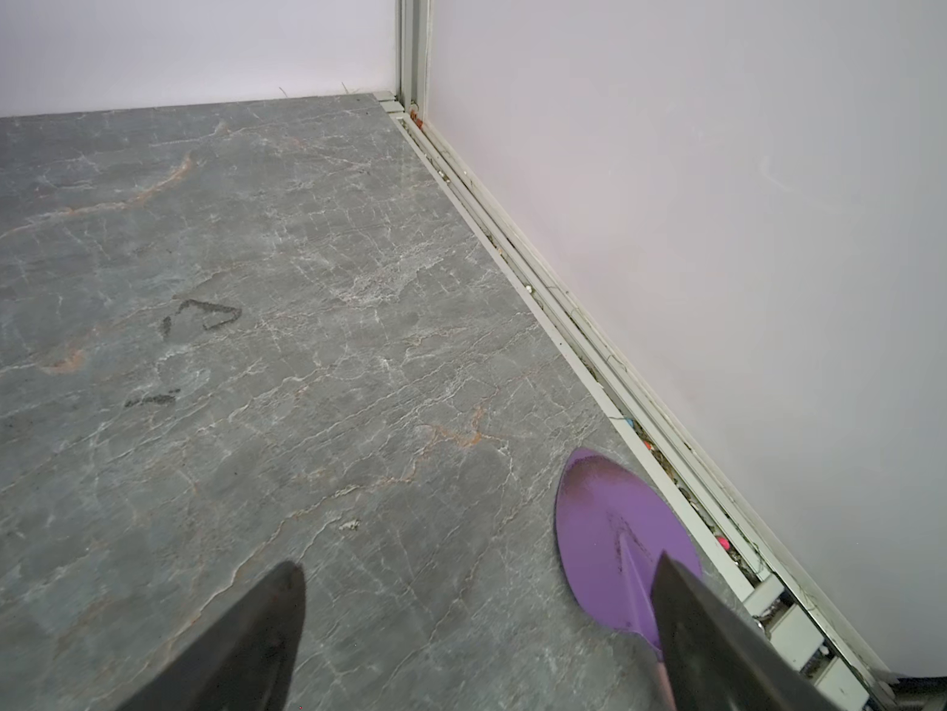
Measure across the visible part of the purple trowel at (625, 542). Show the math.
Actual size ≈ 7.5 cm
Opposite edges: (583, 608), (658, 492)
Apparent size = √((658 − 583)² + (608 − 492)²) = 138 px
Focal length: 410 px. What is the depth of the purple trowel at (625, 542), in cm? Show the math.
Depth = focal length × actual size ÷ apparent size = 410 × 7.5 ÷ 138 = 22.3 cm
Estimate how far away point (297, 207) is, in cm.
37.2
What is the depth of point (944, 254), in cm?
19.7
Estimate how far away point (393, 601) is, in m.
0.21
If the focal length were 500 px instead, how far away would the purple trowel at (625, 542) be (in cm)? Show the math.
Depth = focal length × actual size ÷ apparent size = 500 × 7.5 ÷ 138 = 27.2 cm
